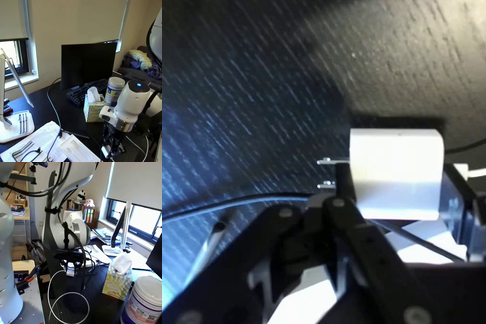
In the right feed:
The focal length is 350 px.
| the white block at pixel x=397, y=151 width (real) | 4 cm |
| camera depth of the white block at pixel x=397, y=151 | 16 cm |
